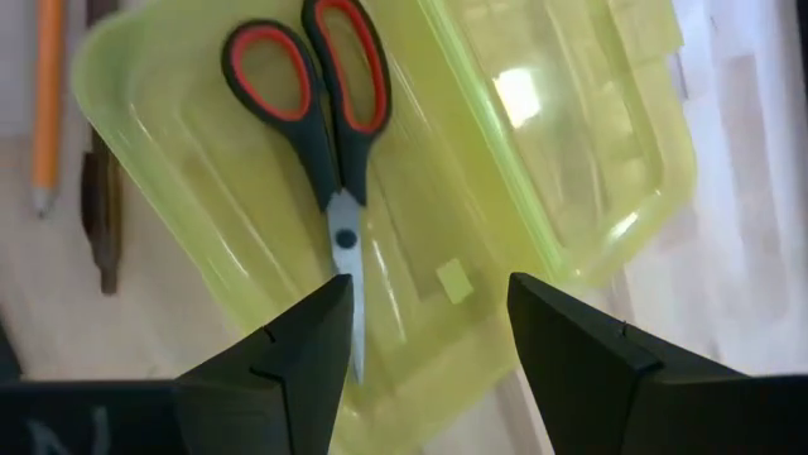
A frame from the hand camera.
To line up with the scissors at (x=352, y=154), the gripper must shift left.
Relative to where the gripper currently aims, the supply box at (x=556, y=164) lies 3.3 inches to the right and 0.1 inches up.
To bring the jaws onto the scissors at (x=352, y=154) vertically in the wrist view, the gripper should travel 0.7 inches up.
